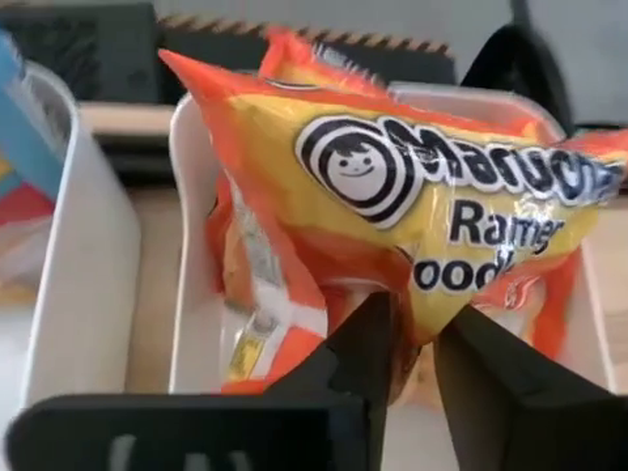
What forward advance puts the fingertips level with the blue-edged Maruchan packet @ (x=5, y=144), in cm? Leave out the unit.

2.5

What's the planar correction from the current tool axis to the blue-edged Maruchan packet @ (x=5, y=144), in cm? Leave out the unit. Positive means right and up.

[-11.6, 3.9]

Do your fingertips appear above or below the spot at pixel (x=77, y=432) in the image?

above

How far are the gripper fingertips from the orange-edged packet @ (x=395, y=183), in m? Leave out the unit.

0.044

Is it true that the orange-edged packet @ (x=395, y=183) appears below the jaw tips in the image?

no

